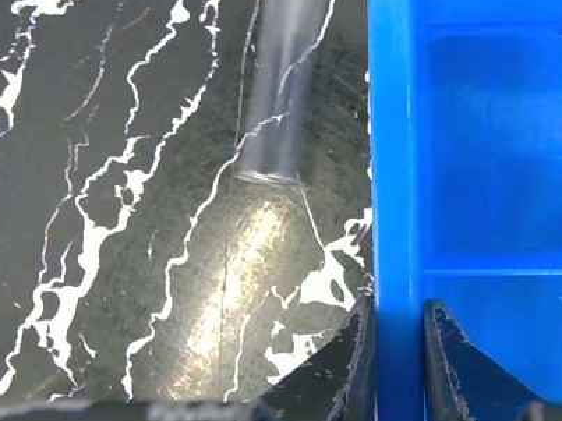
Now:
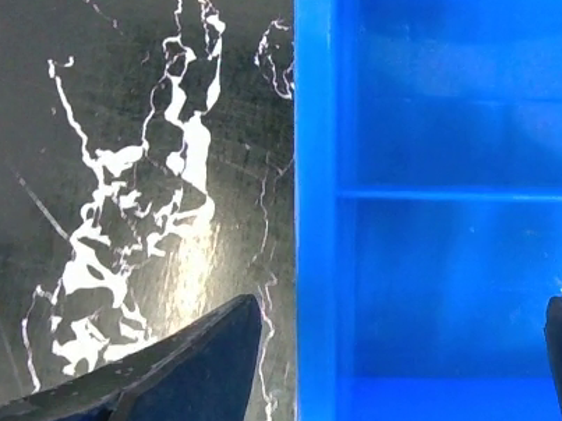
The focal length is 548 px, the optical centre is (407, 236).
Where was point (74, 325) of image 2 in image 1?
[295, 336]
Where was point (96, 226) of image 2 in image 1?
[356, 244]
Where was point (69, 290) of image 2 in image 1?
[303, 300]
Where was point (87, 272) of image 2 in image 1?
[328, 287]
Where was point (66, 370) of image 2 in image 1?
[270, 379]
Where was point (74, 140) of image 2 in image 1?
[366, 150]
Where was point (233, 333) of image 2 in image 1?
on the gripper
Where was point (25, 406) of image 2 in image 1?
on the gripper
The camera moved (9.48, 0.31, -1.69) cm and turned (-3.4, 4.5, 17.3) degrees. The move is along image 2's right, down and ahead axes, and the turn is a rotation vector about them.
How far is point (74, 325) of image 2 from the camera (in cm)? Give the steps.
Match in image 1: (295, 336)
Lens distortion: small
Without the rotation = (295, 336) rotated by (3.4, -4.5, -17.3) degrees = (282, 340)
Disparity in x = 282 − 74 = 208 px
Pixels from centre = 282 − 407 = -125 px
Depth = (focal length × move right − pixels from centre × move ahead) ÷ disparity = (548 × 9.48 − (-125) × (-1.69)) ÷ 208 = (5195.04 − 211.25) ÷ 208 = 4983.79 ÷ 208 = 24.0 cm
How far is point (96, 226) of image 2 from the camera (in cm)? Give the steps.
Match in image 1: (356, 244)
Lens distortion: small
Without the rotation = (356, 244) rotated by (3.4, -4.5, -17.3) degrees = (313, 233)
Disparity in x = 313 − 96 = 217 px
Pixels from centre = 313 − 407 = -94 px
Depth = (focal length × move right − pixels from centre × move ahead) ÷ disparity = (548 × 9.48 − (-94) × (-1.69)) ÷ 217 = (5195.04 − 158.86) ÷ 217 = 5036.18 ÷ 217 = 23.2 cm
